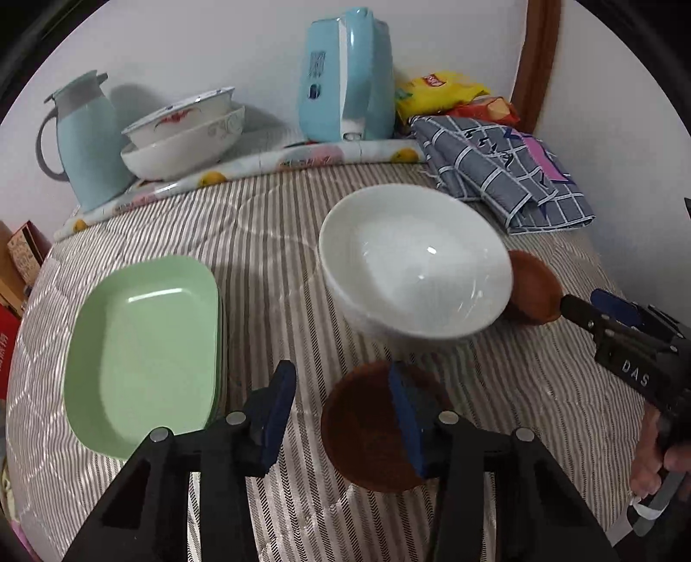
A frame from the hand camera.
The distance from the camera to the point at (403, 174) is 30.1 cm.
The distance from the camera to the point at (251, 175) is 28.4 cm.
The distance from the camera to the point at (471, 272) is 16.8 cm.
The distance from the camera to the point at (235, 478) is 5.2 cm.
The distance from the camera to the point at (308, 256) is 22.1 cm.
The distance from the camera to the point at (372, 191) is 17.5 cm.
